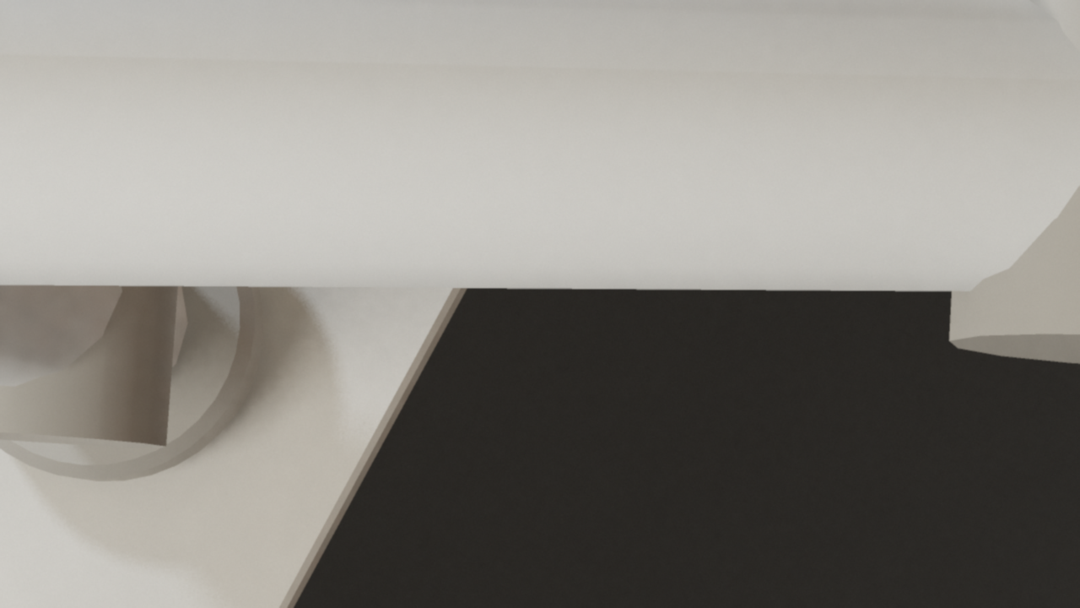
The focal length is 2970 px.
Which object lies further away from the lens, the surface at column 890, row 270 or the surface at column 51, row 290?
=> The surface at column 51, row 290
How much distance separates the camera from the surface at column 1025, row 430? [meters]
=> 1.703 metres
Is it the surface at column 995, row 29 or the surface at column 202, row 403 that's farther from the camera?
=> The surface at column 202, row 403
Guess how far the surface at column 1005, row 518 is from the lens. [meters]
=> 1.699 metres
